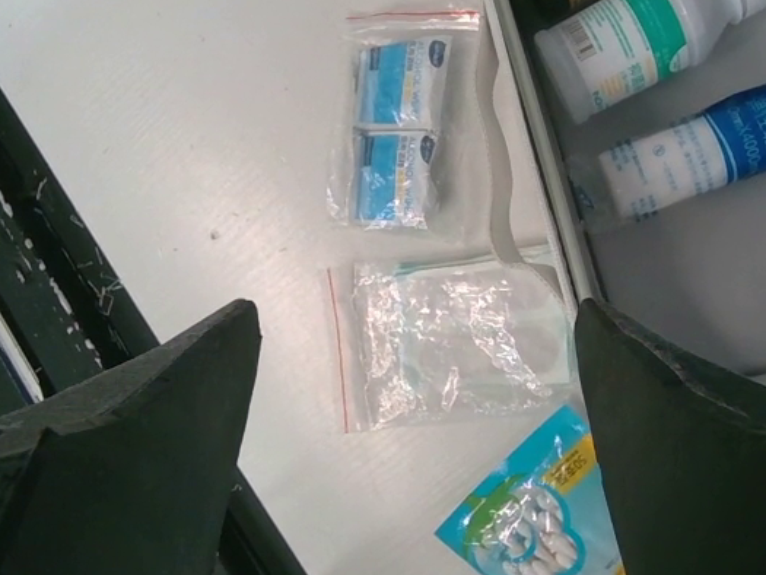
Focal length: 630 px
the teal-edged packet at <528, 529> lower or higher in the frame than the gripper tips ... Lower
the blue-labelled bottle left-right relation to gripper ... Right
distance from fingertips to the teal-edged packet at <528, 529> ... 20.5 cm
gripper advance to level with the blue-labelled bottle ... 11.5 cm
